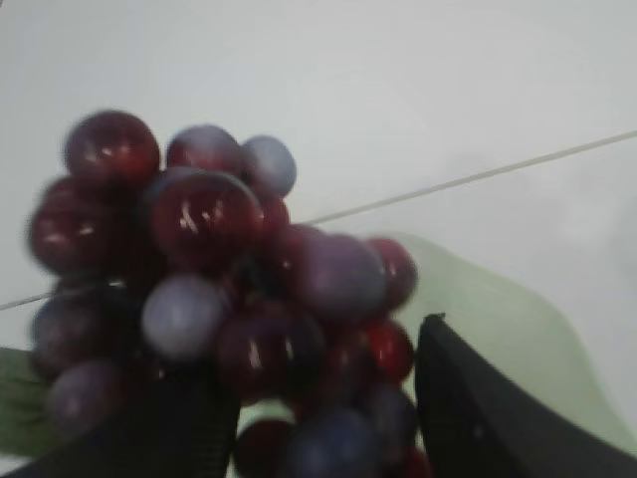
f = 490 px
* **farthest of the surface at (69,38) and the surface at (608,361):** surface at (69,38)
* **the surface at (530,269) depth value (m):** 0.27
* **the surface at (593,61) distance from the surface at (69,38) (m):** 0.49
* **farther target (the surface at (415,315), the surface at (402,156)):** surface at (402,156)
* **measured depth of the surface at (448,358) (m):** 0.10
